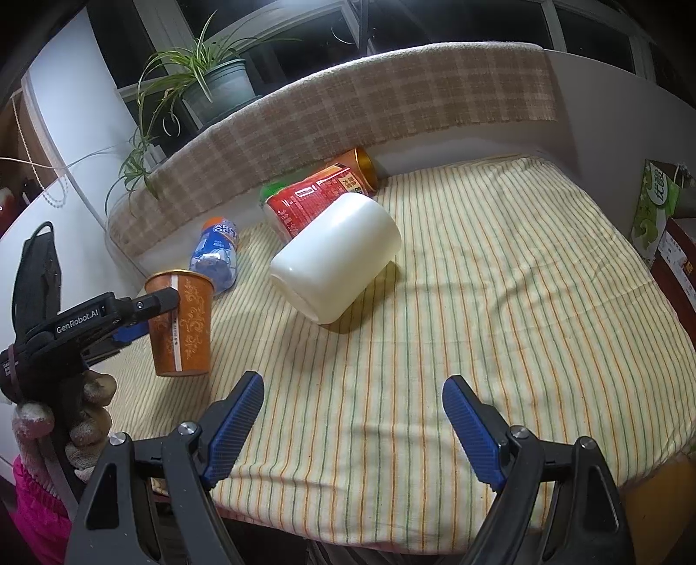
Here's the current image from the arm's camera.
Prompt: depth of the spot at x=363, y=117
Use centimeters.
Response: 31.7 cm.

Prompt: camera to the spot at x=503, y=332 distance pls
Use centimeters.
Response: Roughly 16.9 cm.

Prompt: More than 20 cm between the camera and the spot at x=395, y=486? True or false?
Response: false

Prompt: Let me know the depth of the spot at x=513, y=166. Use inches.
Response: Maybe 11.4 in.

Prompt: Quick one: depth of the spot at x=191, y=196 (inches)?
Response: 16.1 in or so.

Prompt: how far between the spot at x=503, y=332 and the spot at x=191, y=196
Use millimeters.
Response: It comes to 521 mm.

